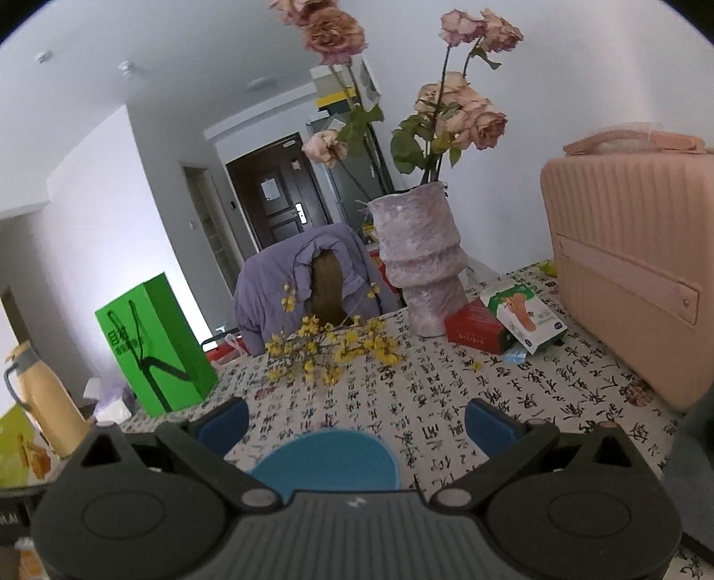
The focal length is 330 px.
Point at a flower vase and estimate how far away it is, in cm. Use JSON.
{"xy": [422, 254], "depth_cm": 50.4}
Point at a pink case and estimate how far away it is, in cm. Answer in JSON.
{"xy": [630, 220], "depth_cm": 22.5}
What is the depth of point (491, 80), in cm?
62.3
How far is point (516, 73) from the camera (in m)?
0.509
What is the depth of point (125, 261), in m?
2.676
